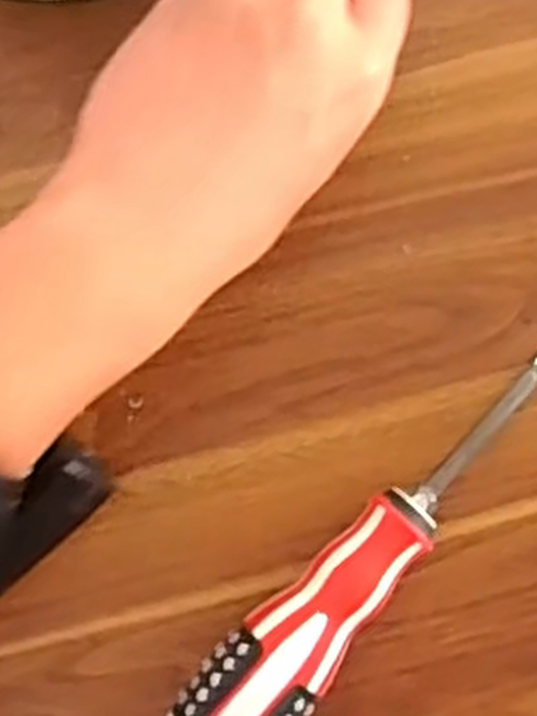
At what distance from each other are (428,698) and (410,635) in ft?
0.070

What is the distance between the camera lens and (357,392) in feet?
1.287

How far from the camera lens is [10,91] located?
40.7 cm

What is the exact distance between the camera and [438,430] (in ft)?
1.273

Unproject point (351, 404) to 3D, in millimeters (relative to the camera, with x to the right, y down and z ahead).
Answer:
(30, 16, 392)

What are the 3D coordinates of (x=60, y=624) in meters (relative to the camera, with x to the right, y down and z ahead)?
(-0.072, 0.092, 0.395)

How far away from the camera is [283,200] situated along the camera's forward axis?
13.01 inches

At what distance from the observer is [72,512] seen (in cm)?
36.0

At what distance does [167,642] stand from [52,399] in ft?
0.386

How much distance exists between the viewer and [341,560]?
364 millimetres

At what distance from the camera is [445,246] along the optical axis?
0.396 m

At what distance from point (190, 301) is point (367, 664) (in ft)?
0.491

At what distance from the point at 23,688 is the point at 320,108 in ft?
0.738

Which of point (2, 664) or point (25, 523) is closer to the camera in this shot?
point (25, 523)

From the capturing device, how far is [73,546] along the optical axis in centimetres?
39.5

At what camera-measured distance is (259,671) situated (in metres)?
0.353

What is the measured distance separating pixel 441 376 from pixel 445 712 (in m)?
0.114

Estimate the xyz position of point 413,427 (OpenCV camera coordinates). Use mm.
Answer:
(52, 24, 389)

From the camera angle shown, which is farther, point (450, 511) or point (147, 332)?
point (450, 511)

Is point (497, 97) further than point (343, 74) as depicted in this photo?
Yes

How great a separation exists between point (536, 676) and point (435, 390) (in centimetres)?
10.3
